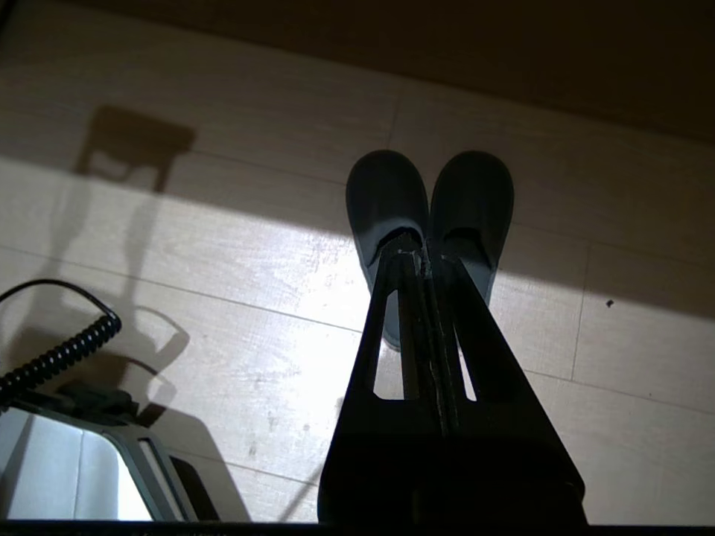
Do you have the slippers in sight? Write 1 for yes and 0 for no.
1
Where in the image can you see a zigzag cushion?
I can't answer that: there isn't a zigzag cushion in the photo.
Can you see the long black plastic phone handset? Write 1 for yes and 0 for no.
0
